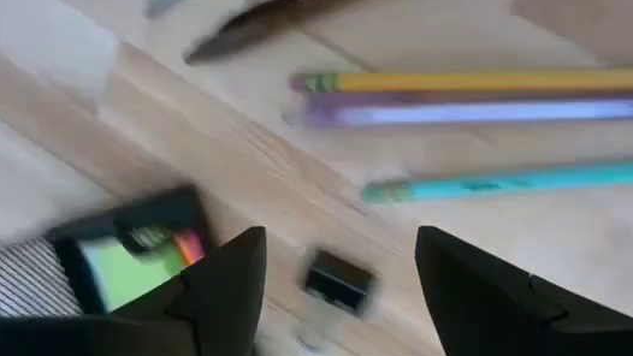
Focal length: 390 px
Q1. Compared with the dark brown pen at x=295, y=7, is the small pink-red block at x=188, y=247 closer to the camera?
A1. No

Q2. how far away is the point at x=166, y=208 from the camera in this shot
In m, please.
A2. 0.193 m

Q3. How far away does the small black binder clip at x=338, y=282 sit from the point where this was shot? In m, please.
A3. 0.179 m

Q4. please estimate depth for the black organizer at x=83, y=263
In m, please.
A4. 0.220 m

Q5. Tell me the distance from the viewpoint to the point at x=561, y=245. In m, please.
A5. 0.156 m

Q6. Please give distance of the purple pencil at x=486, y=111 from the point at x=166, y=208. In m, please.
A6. 0.152 m

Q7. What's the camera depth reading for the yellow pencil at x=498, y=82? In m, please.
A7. 0.144 m

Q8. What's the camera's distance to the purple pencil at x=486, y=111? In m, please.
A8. 0.148 m

